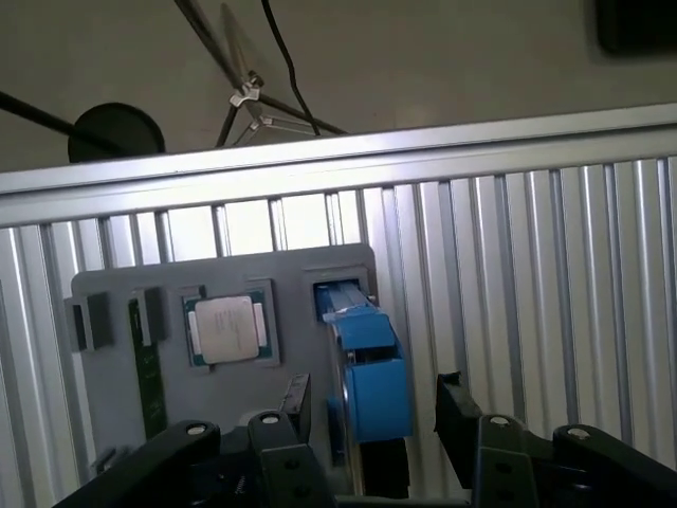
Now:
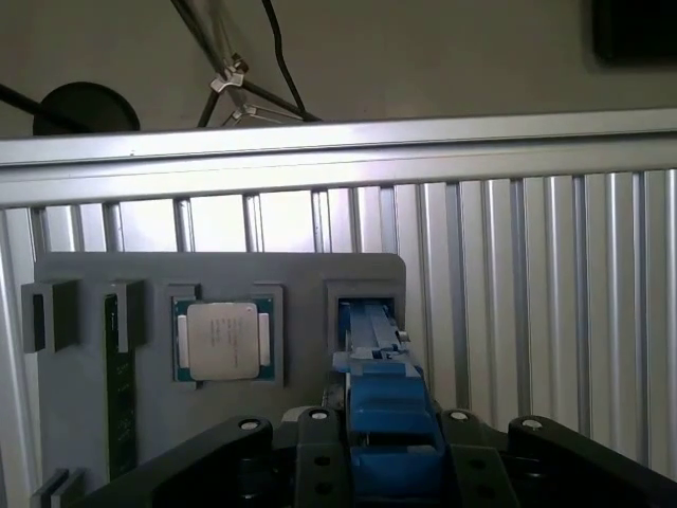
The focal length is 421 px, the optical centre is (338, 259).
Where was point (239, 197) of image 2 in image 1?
[264, 201]
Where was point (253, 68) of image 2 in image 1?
[268, 82]
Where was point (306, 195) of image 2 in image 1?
[320, 197]
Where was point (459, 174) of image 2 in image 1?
[447, 174]
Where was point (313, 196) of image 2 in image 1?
[326, 198]
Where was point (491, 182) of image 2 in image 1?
[478, 179]
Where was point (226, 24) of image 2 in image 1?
[241, 41]
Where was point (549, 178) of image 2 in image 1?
[529, 173]
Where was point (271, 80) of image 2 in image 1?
[285, 93]
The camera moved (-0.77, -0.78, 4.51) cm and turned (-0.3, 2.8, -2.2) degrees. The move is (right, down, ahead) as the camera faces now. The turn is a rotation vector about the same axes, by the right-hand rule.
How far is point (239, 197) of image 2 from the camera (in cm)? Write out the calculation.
In image 1: (264, 201)
Lens distortion: small
Corrected for the turn = (264, 201) rotated by (0.3, -2.8, 2.2) degrees = (245, 195)
Disparity in x = 245 − 239 = 6 px, too small to triangulate
Depth by eye ≈ 24.5 cm
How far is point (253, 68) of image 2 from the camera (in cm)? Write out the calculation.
In image 1: (268, 82)
Lens distortion: small
Corrected for the turn = (268, 82) rotated by (0.3, -2.8, 2.2) degrees = (253, 75)
Disparity in y = 75 − 68 = 7 px, too small to triangulate
Depth by eye ≈ 102.3 cm
